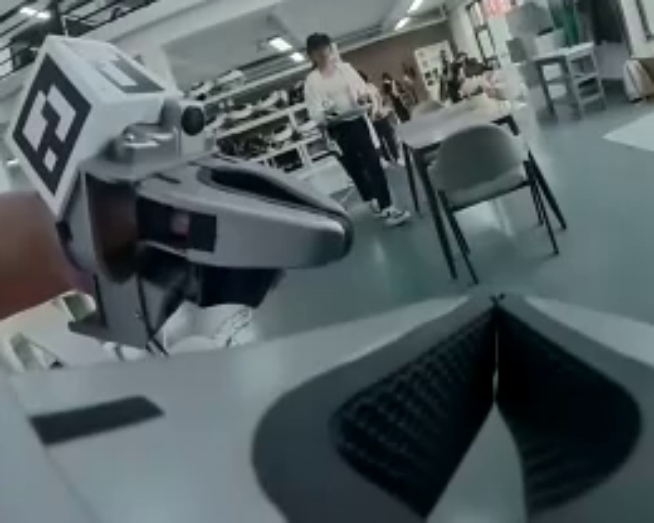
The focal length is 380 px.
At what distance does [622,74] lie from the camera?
3.048 m

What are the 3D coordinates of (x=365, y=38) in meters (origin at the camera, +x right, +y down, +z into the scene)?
(0.386, -3.333, 5.310)

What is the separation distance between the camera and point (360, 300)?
2.364m

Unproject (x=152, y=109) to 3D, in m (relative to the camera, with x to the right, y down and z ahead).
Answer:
(-0.112, -0.082, 0.235)

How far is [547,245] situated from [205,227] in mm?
2017

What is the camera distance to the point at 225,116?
14.383 feet

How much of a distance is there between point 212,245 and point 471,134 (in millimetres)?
1452

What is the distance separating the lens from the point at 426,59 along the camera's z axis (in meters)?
5.119

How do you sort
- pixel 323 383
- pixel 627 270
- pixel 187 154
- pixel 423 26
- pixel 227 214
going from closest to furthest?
pixel 323 383, pixel 227 214, pixel 187 154, pixel 627 270, pixel 423 26

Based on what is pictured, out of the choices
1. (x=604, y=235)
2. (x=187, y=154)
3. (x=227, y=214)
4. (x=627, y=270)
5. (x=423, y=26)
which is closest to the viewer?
(x=227, y=214)

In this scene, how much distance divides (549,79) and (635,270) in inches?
141.14

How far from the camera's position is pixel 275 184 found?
24.0 cm

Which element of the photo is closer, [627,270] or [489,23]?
[627,270]

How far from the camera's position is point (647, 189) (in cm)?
165.7

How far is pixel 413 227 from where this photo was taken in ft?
9.523

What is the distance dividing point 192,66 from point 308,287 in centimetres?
411.1

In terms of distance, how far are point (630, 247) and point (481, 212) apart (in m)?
1.219

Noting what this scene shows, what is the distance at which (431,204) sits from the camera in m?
1.869

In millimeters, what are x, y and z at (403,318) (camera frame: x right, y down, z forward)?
(19, 15, 103)

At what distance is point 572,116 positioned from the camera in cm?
336.0

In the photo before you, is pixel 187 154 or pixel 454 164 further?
pixel 454 164

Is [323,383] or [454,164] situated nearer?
[323,383]

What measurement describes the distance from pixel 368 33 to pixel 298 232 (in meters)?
6.116
